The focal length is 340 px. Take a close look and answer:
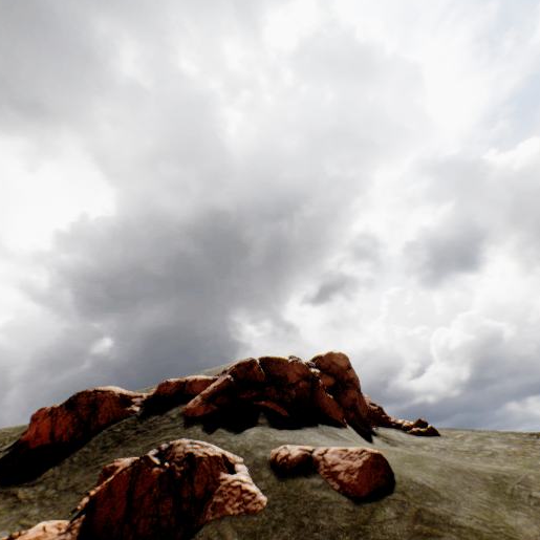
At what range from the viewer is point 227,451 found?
15.6m

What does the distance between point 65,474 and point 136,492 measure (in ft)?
26.2

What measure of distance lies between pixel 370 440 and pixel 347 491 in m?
13.9

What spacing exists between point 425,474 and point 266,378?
1329 cm

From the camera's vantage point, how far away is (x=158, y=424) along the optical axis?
825 inches

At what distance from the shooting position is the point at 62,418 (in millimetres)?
23059

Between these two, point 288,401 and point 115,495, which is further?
point 288,401

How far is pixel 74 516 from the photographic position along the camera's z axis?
13834 millimetres

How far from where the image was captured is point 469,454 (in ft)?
78.8

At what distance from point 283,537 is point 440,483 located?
6.78m

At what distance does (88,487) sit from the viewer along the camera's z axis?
16.2 m

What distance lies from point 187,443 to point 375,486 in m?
8.14

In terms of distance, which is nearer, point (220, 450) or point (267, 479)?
point (267, 479)

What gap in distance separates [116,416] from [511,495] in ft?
75.8

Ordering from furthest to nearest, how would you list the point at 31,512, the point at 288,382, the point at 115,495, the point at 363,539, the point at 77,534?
1. the point at 288,382
2. the point at 31,512
3. the point at 115,495
4. the point at 77,534
5. the point at 363,539

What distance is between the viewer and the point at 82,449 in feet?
66.0

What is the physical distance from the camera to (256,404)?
2129 centimetres

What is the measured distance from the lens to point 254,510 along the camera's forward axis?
12.0 m

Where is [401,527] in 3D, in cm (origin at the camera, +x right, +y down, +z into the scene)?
(412, 832, 1034)

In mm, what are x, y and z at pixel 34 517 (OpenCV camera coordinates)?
(-10345, 11124, 14417)

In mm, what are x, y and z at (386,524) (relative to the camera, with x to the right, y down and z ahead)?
(3716, 8350, 10499)

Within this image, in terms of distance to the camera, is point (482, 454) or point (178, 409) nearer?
point (178, 409)

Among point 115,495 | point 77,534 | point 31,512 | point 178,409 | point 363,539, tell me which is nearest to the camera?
point 363,539
